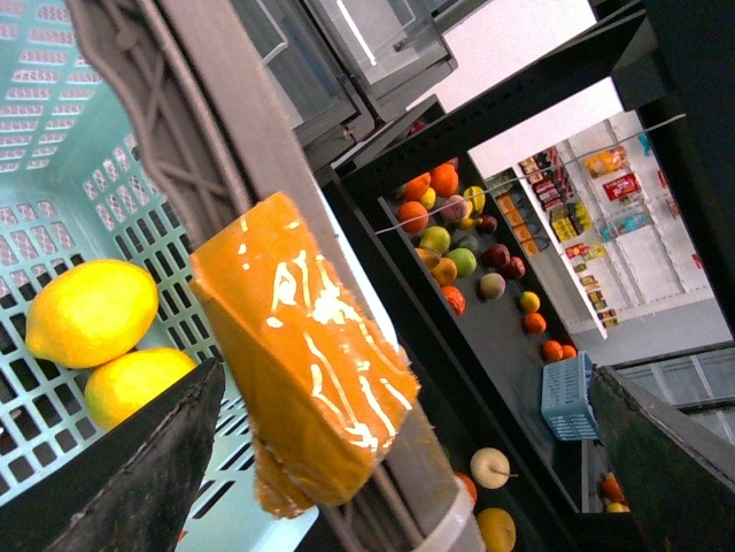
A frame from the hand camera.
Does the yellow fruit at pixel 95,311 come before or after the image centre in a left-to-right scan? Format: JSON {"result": "before"}
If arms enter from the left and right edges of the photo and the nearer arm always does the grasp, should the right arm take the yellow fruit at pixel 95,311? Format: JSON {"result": "no"}
